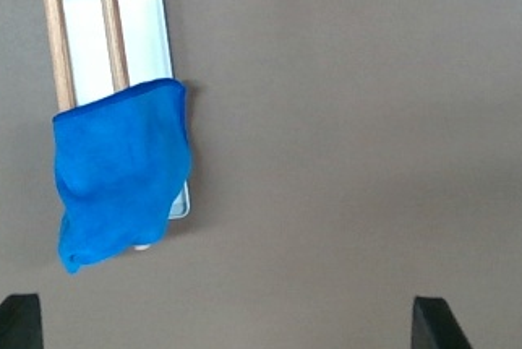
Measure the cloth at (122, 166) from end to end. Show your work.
True size ≈ 13.6 cm
Endpoints: (119, 93), (126, 247)
Size in pixels = √((126 - 119)² + (247 - 93)²) = 154 px
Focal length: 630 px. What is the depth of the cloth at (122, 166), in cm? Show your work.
Distance from the camera = focal length × true size / size in pixels = 630 × 13.6 / 154 = 55.6 cm
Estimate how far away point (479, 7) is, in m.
0.651
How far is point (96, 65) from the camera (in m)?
0.654
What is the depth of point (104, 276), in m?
0.674
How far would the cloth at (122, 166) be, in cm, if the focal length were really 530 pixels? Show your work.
Distance from the camera = focal length × true size / size in pixels = 530 × 13.6 / 154 = 46.8 cm
